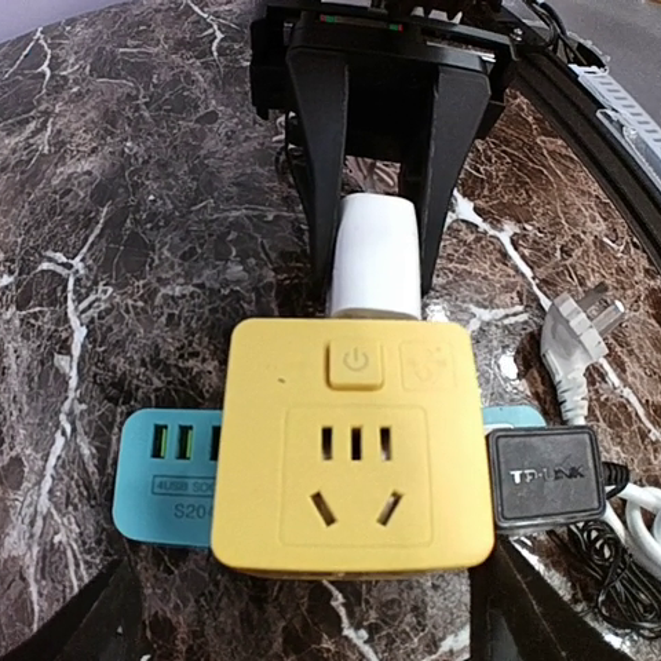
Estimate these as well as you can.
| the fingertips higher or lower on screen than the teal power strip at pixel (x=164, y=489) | lower |
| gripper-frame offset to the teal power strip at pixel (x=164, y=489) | 4.0 centimetres to the left; 2.5 centimetres down; 5.6 centimetres forward |
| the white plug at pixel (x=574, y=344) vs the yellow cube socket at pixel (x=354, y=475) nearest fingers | the yellow cube socket |
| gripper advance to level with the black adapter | 1.8 centimetres |
